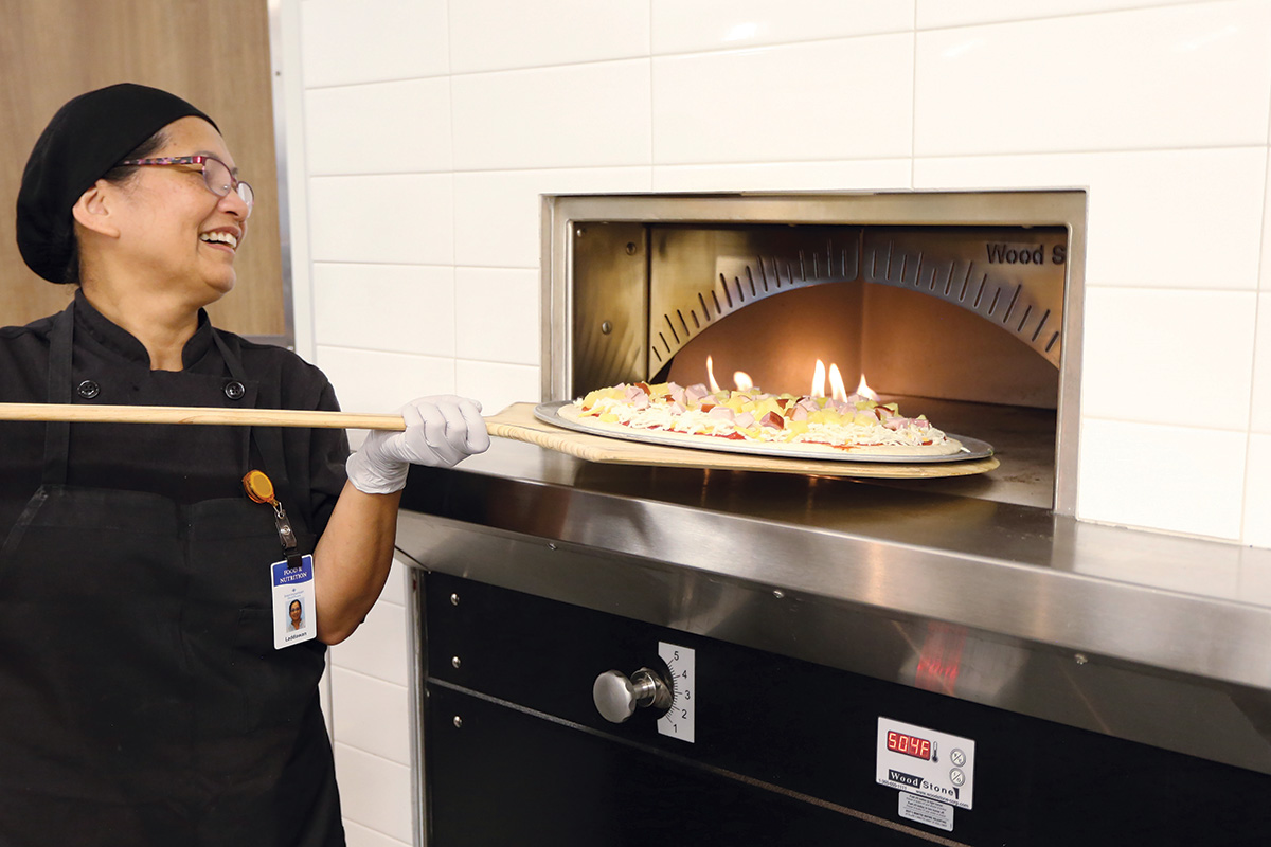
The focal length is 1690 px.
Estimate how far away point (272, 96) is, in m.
2.07
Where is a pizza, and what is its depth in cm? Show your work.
Location: (758, 420)
Opposite edges: (565, 406), (961, 447)
Size in pixels = √((961 - 565)² + (447 - 406)²) = 398 px
Physical size ≈ 36.9 cm
Distance from the camera = focal length · physical size / size in pixels = 1690 · 36.9 / 398 = 156.7 cm
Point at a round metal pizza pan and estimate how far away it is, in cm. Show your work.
Location: (763, 450)
Opposite edges: (534, 415), (991, 453)
Size in pixels = √((991 - 534)² + (453 - 415)²) = 459 px
Physical size ≈ 41.0 cm
Distance from the camera = focal length · physical size / size in pixels = 1690 · 41.0 / 459 = 151.0 cm
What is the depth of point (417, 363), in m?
1.97
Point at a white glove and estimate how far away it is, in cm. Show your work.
Location: (418, 444)
Opposite edges: (348, 479), (479, 412)
Size in pixels = √((479 - 348)² + (479 - 412)²) = 147 px
Physical size ≈ 13.1 cm
Distance from the camera = focal length · physical size / size in pixels = 1690 · 13.1 / 147 = 150.6 cm
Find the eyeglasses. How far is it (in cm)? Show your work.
Location: (210, 176)
Opposite edges: (121, 161), (254, 193)
Size in pixels = √((254 - 121)² + (193 - 161)²) = 137 px
Physical size ≈ 12.9 cm
Distance from the camera = focal length · physical size / size in pixels = 1690 · 12.9 / 137 = 159.1 cm
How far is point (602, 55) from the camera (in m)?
1.73
